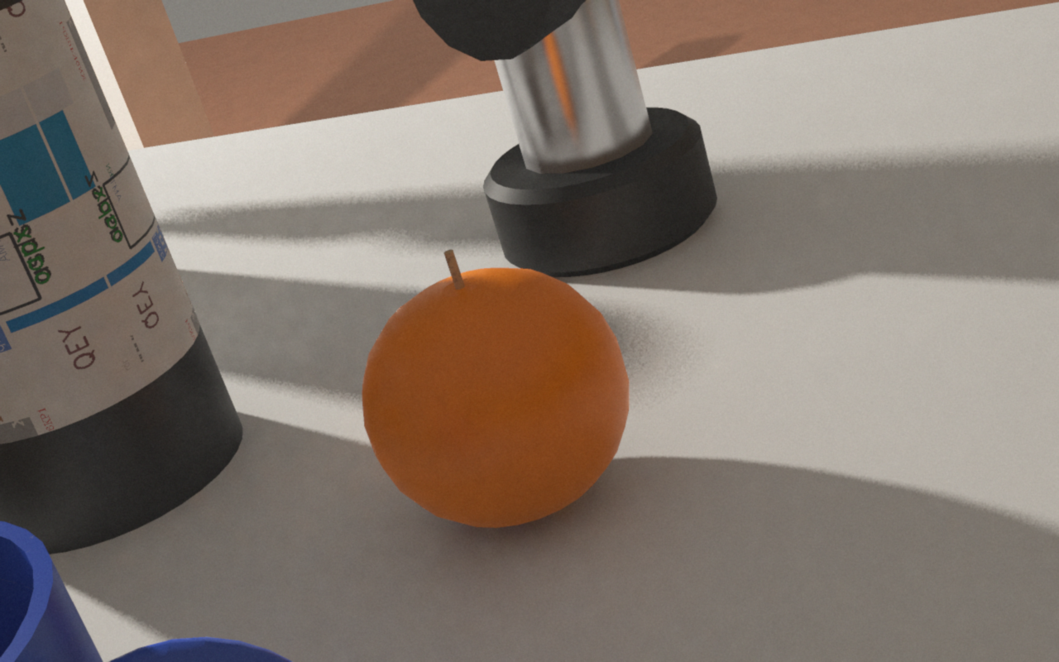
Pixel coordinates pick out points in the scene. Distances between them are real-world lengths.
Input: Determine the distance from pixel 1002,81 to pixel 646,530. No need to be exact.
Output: approximately 31 centimetres
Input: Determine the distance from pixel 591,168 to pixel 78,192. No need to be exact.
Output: approximately 18 centimetres
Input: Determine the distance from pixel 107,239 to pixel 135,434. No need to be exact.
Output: approximately 6 centimetres
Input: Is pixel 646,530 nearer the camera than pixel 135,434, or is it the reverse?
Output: pixel 646,530
